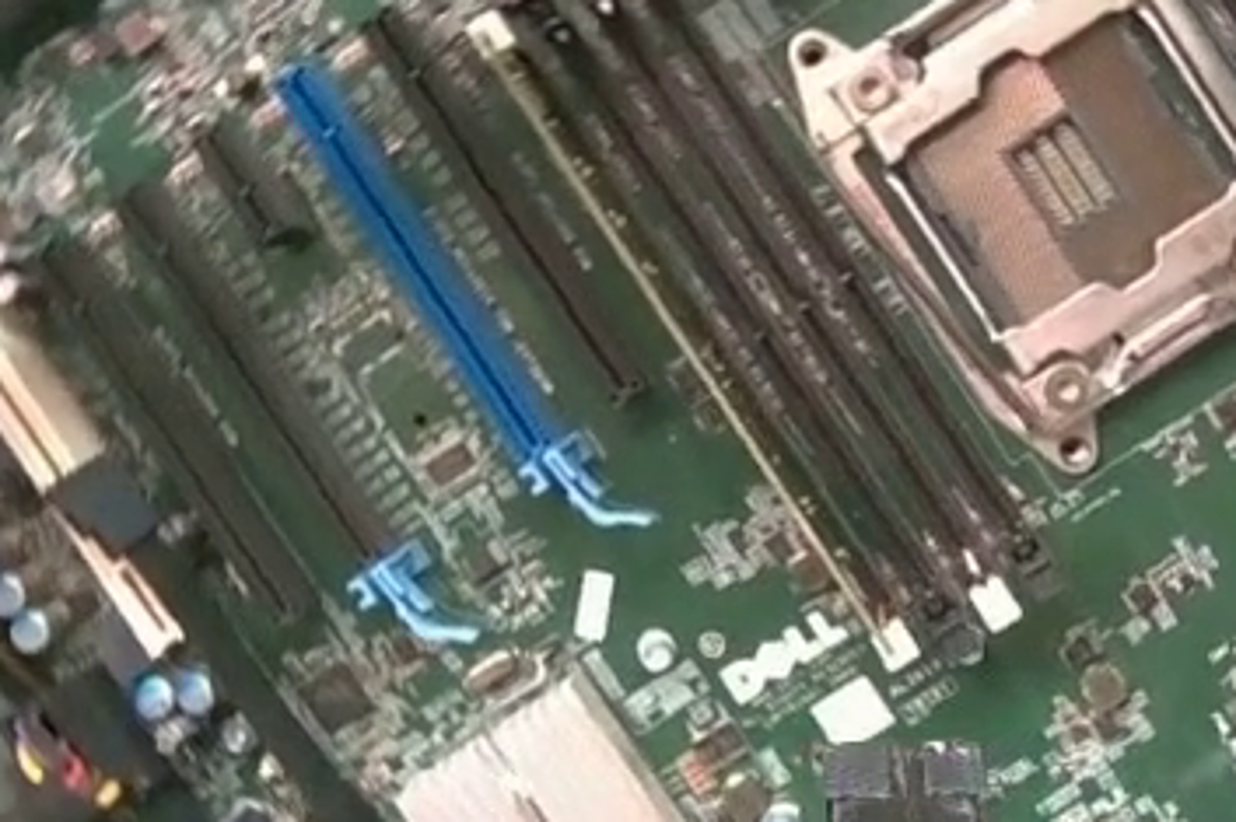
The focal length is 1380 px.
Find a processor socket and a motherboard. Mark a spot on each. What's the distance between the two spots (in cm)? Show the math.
Processor socket: at (1048, 145), depth ≈ 27.2 cm
Motherboard: at (845, 197), depth ≈ 26.5 cm
Difference in the image plane ≈ 4.2 cm
Depth difference = 27.2 − 26.5 = 0.7 cm
Distance = √(difference in the image plane² + depth difference²) = √(4.2² + 0.7²) = 4.3 cm
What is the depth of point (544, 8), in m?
0.262
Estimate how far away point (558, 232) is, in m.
0.277
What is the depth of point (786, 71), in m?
0.275
